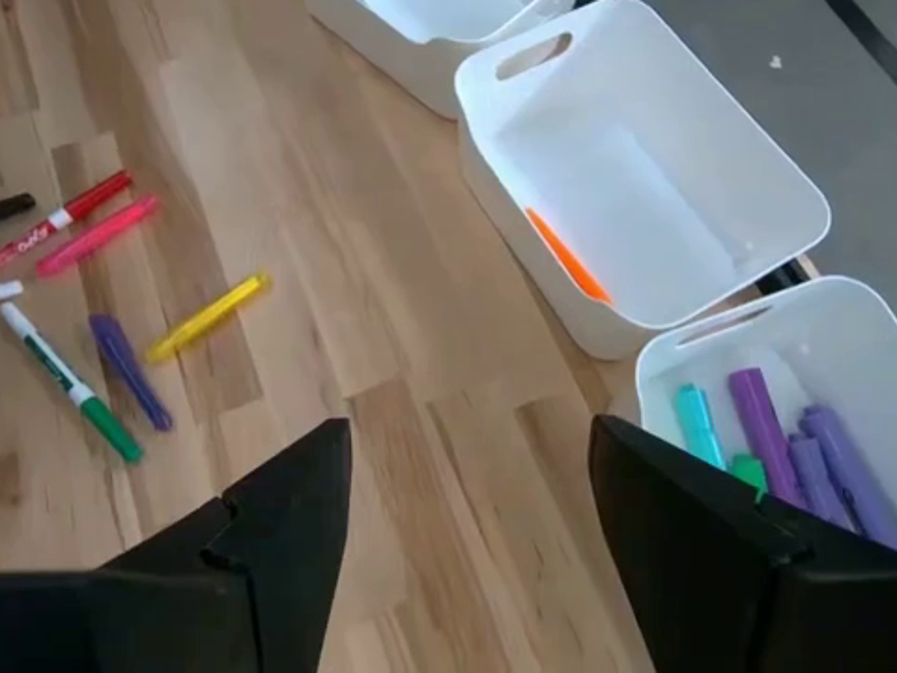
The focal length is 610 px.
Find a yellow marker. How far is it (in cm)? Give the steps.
Position in the image: (208, 316)
Opposite edges: (148, 360), (266, 275)
Span in pixels = sqrt((266 - 148)^2 + (360 - 275)^2) = 145 px
True span: about 8.8 cm
Distance from the camera = focal length * true span / span in pixels = 610 * 8.8 / 145 = 37.0 cm
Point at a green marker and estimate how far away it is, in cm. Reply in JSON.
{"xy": [96, 412], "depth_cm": 35.0}
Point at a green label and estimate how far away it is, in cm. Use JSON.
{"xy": [32, 346], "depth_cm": 36.7}
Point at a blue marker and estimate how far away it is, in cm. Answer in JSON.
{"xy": [694, 414], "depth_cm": 34.1}
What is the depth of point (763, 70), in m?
1.529
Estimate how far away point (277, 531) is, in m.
0.067
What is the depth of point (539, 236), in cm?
34.1
